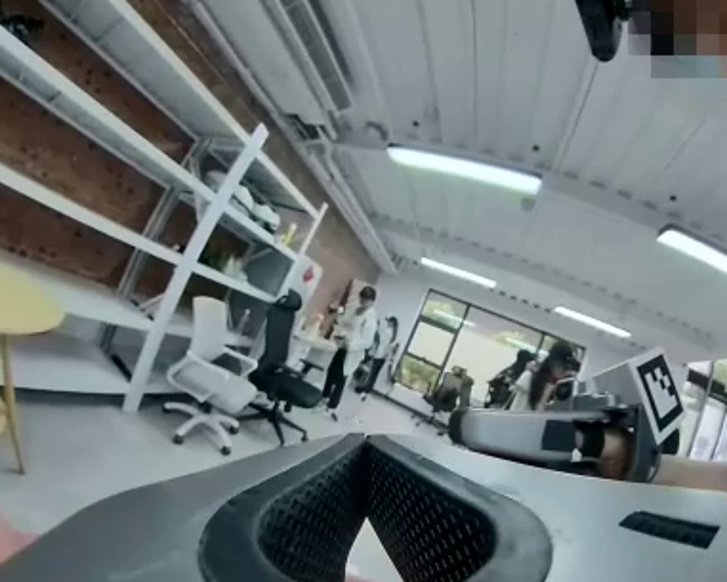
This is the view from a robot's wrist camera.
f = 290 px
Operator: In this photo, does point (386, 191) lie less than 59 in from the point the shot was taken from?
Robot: no
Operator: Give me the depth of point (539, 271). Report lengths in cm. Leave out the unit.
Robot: 363.0
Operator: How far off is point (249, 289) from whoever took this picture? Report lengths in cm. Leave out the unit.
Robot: 206.0
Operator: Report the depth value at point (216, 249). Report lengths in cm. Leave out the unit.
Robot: 232.3
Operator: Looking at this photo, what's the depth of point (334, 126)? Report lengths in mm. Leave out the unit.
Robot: 2687
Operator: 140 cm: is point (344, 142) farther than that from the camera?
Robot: yes
